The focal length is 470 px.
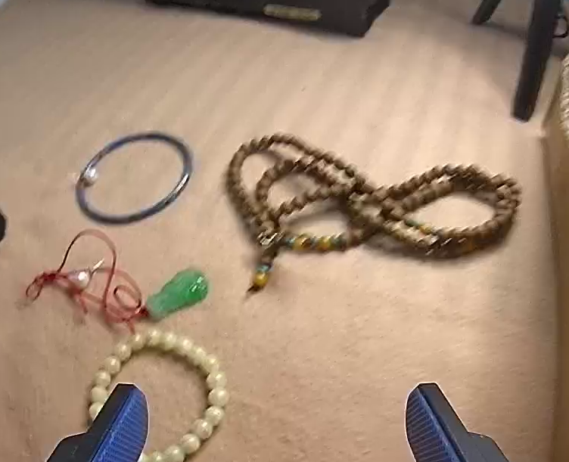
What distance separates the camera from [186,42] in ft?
1.133

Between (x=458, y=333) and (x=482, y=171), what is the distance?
0.090m

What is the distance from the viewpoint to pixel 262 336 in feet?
0.624

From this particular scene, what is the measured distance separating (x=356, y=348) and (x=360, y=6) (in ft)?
0.831

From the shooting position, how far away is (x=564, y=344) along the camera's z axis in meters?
0.166

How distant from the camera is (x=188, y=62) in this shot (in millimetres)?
326

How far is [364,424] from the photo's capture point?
0.164 meters

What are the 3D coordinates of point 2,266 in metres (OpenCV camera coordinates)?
(-0.157, 0.017, 0.225)

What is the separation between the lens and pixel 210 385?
17.6 cm

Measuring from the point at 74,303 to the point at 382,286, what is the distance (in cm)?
14.5

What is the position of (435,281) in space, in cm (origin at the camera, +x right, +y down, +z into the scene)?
(6.8, 2.2, 20.0)

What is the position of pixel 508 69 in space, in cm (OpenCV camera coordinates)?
(16.6, -12.3, 30.5)

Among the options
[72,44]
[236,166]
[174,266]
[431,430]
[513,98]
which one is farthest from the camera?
[72,44]

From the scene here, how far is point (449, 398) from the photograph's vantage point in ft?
0.547

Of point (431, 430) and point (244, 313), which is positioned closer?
point (431, 430)

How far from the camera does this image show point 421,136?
0.259 metres

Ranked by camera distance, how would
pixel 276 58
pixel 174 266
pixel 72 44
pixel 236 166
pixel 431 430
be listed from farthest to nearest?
pixel 72 44, pixel 276 58, pixel 236 166, pixel 174 266, pixel 431 430

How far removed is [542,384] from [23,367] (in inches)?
9.16

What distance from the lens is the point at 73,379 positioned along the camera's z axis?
0.183m

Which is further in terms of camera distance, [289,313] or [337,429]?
[289,313]

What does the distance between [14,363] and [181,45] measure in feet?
0.865

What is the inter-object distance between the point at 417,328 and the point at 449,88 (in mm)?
179

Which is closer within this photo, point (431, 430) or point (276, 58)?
point (431, 430)
